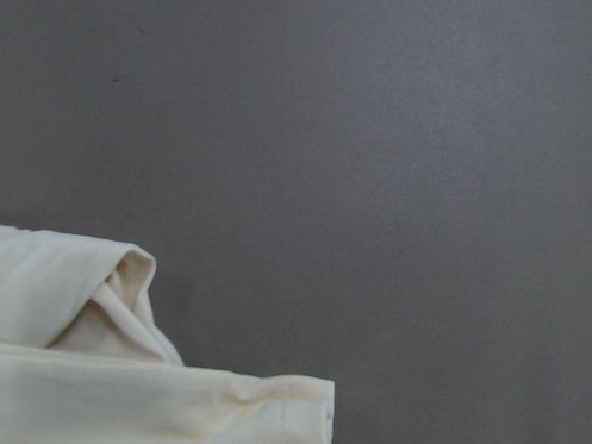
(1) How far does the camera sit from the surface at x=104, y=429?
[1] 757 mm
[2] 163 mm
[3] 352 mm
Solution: 2
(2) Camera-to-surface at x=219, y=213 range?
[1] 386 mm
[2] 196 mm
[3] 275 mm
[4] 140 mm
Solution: 2
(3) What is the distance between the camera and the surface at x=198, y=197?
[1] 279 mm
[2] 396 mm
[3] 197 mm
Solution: 3
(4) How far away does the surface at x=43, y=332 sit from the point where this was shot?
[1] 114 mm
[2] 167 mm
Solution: 2
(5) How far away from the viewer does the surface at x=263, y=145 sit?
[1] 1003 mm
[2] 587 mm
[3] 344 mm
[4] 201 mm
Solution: 4
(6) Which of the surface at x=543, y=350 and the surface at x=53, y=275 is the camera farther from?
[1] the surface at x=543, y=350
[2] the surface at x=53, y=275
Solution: 1
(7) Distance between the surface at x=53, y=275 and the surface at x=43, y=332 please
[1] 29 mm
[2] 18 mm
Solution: 2
